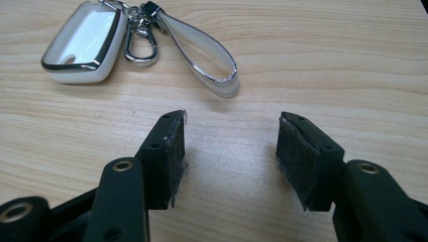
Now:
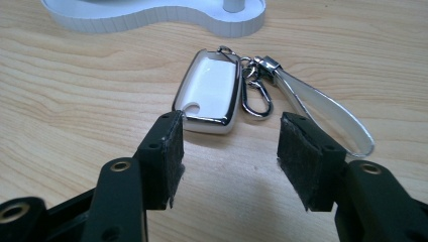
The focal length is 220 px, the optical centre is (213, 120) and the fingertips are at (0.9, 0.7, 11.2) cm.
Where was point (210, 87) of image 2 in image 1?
[89, 37]
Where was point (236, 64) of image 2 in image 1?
[118, 12]
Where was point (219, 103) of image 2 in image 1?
[93, 50]
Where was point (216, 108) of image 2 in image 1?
[90, 56]
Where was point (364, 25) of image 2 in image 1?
out of view
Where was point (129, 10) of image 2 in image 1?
out of view
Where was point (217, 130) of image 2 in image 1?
[90, 79]
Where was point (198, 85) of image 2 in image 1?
[77, 37]
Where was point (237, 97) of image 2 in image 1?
[114, 43]
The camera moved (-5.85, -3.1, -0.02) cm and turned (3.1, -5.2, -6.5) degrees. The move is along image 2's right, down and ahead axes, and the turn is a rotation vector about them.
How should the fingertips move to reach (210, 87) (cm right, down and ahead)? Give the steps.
Match in image 1: (89, 37)
Lens distortion: small
Without the rotation = (89, 37) rotated by (-3.1, 5.2, 6.5) degrees = (125, 42)
Disparity in x = 125 − 210 = -85 px
Pixels from centre = 125 − 213 = -88 px
Depth = (focal length × move right − pixels from centre × move ahead) ÷ disparity = (220 × (-5.85) − (-88) × (-0.02)) ÷ (-85) = (-1287 − 1.76) ÷ (-85) = -1288.76 ÷ (-85) = 15.2 cm
Right of the camera = (x − centre x) × depth ÷ focal length = (210 − 213) × 15.2 ÷ 220 = -0.2 cm
Down from the camera = (y − centre y) × depth ÷ focal length = (87 − 120) × 15.2 ÷ 220 = -2.3 cm
From the fingertips = (right, down, depth) − fingertips = (-0.2, -2.3, 15.2) − (0.9, 0.7, 11.2) = (-1.1, -3.0, 4.0) cm
Between the fingers? no
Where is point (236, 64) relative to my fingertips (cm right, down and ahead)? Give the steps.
Match in image 1: (118, 12)
Lens distortion: small
Without the rotation = (118, 12) rotated by (-3.1, 5.2, 6.5) degrees = (154, 21)
Disparity in x = 154 − 236 = -82 px
Pixels from centre = 154 − 213 = -59 px
Depth = (focal length × move right − pixels from centre × move ahead) ÷ disparity = (220 × (-5.85) − (-59) × (-0.02)) ÷ (-82) = (-1287 − 1.18) ÷ (-82) = -1288.18 ÷ (-82) = 15.7 cm
Right of the camera = (x − centre x) × depth ÷ focal length = (236 − 213) × 15.7 ÷ 220 = 1.6 cm
Down from the camera = (y − centre y) × depth ÷ focal length = (64 − 120) × 15.7 ÷ 220 = -4.0 cm
From the fingertips = (right, down, depth) − fingertips = (1.6, -4.0, 15.7) − (0.9, 0.7, 11.2) = (0.7, -4.7, 4.5) cm
Between the fingers? no
